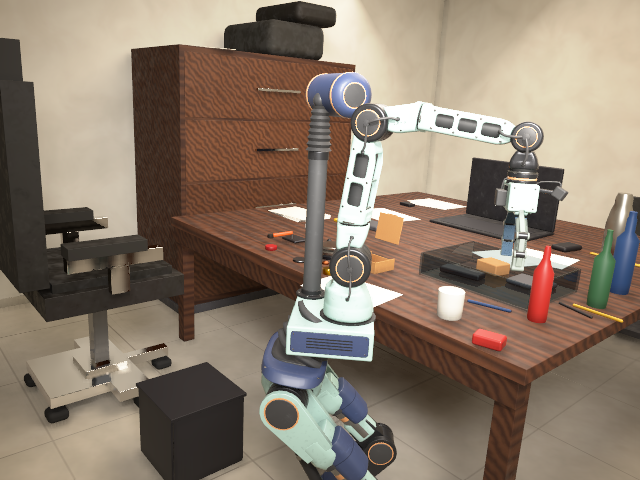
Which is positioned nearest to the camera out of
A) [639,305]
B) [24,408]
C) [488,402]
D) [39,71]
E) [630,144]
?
[639,305]

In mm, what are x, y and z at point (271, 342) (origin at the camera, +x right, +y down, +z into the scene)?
(-135, 285, 1487)

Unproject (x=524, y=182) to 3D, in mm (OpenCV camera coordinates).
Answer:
(438, -123, 1147)

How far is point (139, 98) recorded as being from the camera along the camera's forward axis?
12.075 feet

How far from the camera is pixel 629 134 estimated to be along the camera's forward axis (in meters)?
4.51

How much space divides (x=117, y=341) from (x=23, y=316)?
76.9 cm

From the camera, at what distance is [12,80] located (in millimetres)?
2007

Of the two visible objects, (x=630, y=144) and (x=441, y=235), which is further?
(x=630, y=144)

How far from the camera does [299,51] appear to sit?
3.76m

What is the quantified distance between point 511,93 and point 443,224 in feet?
8.90

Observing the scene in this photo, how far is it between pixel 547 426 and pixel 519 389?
1235 millimetres

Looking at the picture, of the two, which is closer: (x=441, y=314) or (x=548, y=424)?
(x=441, y=314)

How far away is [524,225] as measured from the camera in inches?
44.39

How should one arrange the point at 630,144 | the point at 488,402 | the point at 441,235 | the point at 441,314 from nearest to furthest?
the point at 441,314 → the point at 488,402 → the point at 441,235 → the point at 630,144

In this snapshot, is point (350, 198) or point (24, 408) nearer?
point (350, 198)

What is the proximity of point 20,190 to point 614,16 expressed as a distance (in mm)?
4683

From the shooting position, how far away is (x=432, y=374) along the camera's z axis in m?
2.97

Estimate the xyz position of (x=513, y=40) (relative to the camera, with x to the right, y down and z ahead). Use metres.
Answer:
(1.876, -1.934, 5.187)

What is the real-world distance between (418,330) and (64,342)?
2.29 metres

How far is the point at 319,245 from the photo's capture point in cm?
151.1

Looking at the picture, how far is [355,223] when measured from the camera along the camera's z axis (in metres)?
1.33

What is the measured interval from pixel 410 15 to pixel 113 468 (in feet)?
16.14

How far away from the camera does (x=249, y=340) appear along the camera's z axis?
10.732 feet
